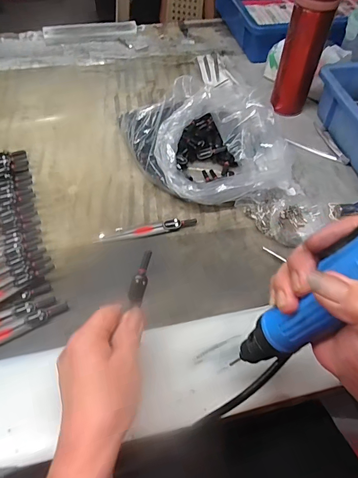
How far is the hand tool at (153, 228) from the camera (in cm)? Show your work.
Edges: (97, 240), (197, 221)
Actual size across the line of sight ≈ 13.0 cm
Size in pixels = √((197 − 97)² + (240 − 221)²) = 102 px
Focal length ≈ 350 px
Distance = focal length × actual size / size in pixels = 350 × 13.0 / 102 = 44.6 cm
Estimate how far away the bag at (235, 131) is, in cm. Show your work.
Edges: (125, 140), (285, 140)
Actual size across the line of sight ≈ 22.6 cm
Size in pixels = 285 − 125 = 160 px
Distance = focal length × actual size / size in pixels = 350 × 22.6 / 160 = 49.4 cm
